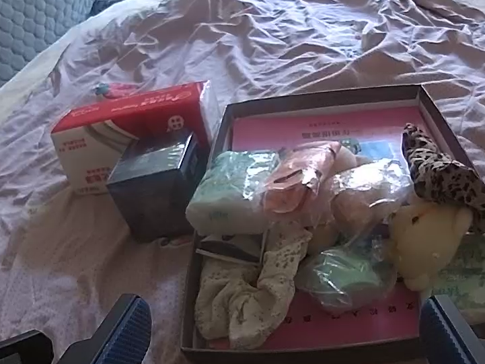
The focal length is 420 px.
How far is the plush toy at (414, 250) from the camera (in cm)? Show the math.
True size ≈ 5.1 cm
Endpoints: (399, 276), (440, 205)
Size in pixels = √((440 − 399)² + (276 − 205)²) = 82 px
Distance from the camera = focal length × true size ÷ size in pixels = 420 × 5.1 ÷ 82 = 26.1 cm
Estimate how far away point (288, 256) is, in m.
0.245
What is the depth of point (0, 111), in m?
0.668
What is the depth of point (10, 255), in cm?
35.0
